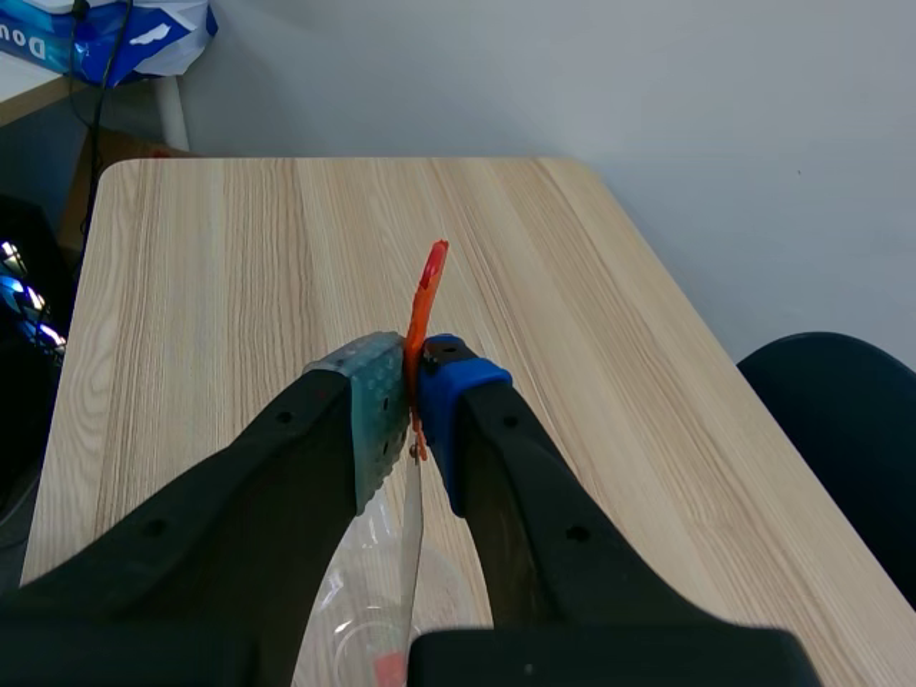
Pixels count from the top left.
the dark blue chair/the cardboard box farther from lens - the cardboard box
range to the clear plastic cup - 13.6 in
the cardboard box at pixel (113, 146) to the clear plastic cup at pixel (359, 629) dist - 35.5 in
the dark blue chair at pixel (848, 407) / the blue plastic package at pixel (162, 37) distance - 33.4 in
